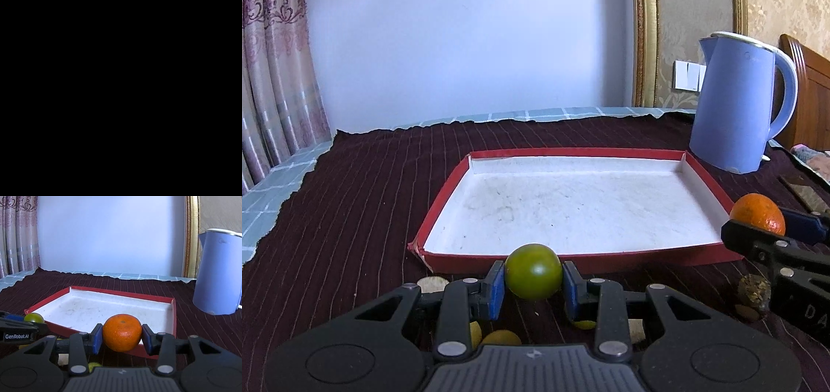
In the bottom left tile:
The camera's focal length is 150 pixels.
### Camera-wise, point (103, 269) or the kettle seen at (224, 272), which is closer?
the kettle seen at (224, 272)

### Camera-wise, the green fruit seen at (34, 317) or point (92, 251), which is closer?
the green fruit seen at (34, 317)

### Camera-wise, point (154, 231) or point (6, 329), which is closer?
point (6, 329)

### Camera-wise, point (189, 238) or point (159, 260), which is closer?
point (189, 238)

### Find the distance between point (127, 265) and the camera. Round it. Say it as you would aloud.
ninety-six centimetres

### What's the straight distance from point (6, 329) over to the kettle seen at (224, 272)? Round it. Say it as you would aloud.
forty-three centimetres

